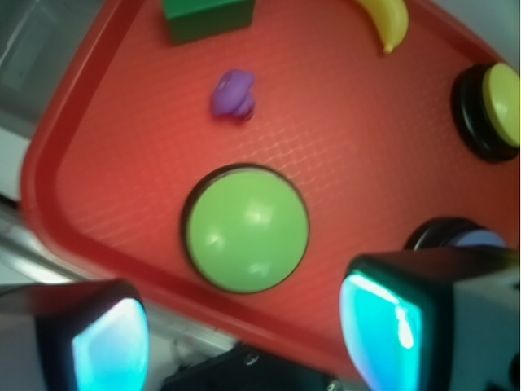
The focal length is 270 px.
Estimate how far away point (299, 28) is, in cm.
19.6
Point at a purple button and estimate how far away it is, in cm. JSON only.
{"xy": [468, 238], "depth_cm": 16.8}
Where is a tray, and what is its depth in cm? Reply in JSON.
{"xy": [98, 163], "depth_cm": 17.9}
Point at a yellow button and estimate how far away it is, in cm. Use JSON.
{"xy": [496, 107], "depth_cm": 17.8}
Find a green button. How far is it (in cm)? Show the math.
Position in the image: (246, 229)
Edges: (181, 228), (308, 228)
Span in pixels = 308 − 181 = 127 px
True span ≈ 7.6 cm
Distance = focal length × true span / span in pixels = 270 × 7.6 / 127 = 16.2 cm
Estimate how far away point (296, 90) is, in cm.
19.4
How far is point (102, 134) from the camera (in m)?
0.18
